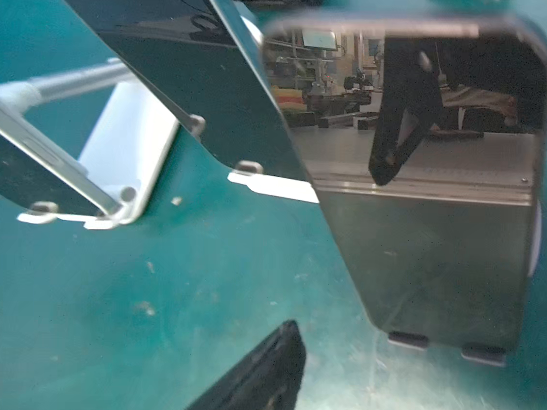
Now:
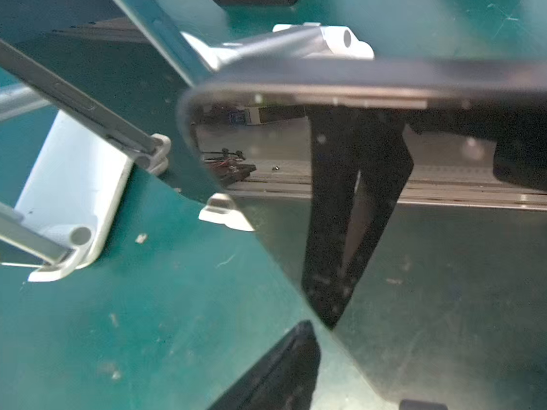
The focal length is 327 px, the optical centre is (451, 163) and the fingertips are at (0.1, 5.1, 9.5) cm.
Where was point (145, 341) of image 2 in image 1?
[176, 284]
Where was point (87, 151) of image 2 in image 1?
[135, 126]
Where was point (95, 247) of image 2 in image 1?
[138, 206]
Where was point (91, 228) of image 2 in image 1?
[136, 189]
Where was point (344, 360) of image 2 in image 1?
[348, 303]
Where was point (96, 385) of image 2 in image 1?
[133, 320]
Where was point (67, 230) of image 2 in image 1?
[118, 188]
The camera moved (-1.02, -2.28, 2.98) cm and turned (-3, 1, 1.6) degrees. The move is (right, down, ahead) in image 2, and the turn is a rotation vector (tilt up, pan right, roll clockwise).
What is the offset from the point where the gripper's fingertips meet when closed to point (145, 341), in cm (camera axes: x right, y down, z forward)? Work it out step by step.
In image 1: (176, 284)
Lens distortion: small
With the camera's turn undone = (176, 284) rotated by (3, -1, -1.6) degrees = (175, 274)
Parallax in y = 274 - 341 = -67 px
Pixels from centre = 274 - 163 = 111 px
Depth = (focal length * move down - pixels from centre * move ahead) / parallax = (327 * (-2.28) - 111 * 2.98) / (-67) = (-745.56 - 330.78) / (-67) = -1076.34 / (-67) = 16.1 cm
Right of the camera ≈ -15.1 cm
Down from the camera ≈ 8.2 cm
From the fingertips = (right, down, depth) - fingertips = (-15.1, 8.2, 16.1) - (0.1, 5.1, 9.5) = (-15.2, 3.1, 6.6) cm
Is that point where the fingertips would close? no
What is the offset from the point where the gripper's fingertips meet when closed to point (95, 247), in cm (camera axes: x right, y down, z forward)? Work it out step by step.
In image 1: (138, 206)
Lens distortion: small
With the camera's turn undone = (138, 206) rotated by (3, -1, -1.6) degrees = (130, 198)
Parallax in y = 198 - 247 = -49 px
Pixels from centre = 198 - 163 = 35 px
Depth = (focal length * move down - pixels from centre * move ahead) / parallax = (327 * (-2.28) - 35 * 2.98) / (-49) = (-745.56 - 104.3) / (-49) = -849.86 / (-49) = 17.3 cm
Right of the camera ≈ -18.9 cm
Down from the camera ≈ 4.2 cm
From the fingertips = (right, down, depth) - fingertips = (-18.9, 4.2, 17.3) - (0.1, 5.1, 9.5) = (-19.0, -0.9, 7.8) cm
Is that point where the fingertips would close? no
